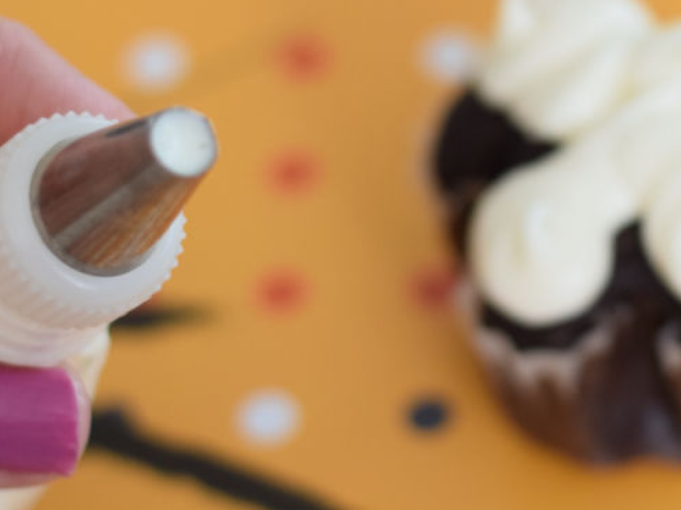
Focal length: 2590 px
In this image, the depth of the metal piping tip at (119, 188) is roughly 28cm.
